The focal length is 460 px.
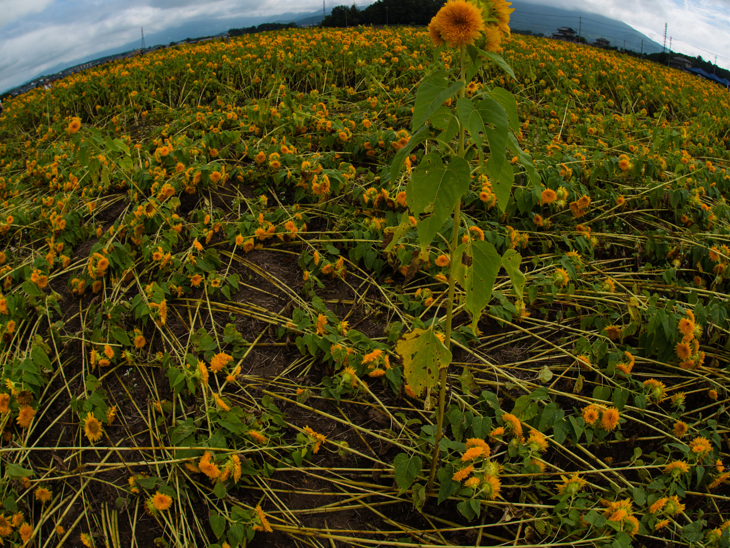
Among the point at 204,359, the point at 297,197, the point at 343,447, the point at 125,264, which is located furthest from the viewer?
the point at 297,197

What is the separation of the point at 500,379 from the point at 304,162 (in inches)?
76.0

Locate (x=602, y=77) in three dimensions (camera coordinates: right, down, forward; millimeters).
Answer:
(3502, -2899, 6556)

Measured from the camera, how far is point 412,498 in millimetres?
1732

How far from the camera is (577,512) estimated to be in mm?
1594

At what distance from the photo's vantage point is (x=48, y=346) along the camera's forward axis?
2.36 metres

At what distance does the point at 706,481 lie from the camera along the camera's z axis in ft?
6.01

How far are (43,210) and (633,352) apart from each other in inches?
160

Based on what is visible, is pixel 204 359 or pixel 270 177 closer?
pixel 204 359

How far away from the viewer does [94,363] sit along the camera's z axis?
228cm

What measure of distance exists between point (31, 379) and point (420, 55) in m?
5.37

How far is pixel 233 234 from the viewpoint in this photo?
2.84 metres

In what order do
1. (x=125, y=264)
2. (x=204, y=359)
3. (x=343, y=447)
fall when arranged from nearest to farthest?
(x=343, y=447) → (x=204, y=359) → (x=125, y=264)

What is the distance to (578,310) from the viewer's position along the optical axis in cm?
252

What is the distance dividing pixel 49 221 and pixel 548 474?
356 cm

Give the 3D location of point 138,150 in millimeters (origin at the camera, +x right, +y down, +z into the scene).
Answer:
(-1793, -982, 3697)

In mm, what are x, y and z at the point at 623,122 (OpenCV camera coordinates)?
(2683, -1579, 4638)

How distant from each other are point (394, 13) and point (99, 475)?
15947 millimetres

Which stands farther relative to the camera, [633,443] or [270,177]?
[270,177]

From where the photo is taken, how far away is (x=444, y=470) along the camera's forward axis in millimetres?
1704

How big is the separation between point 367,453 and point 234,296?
3.91ft

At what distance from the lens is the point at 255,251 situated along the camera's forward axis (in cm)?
295

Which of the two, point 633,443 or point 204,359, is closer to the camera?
point 633,443
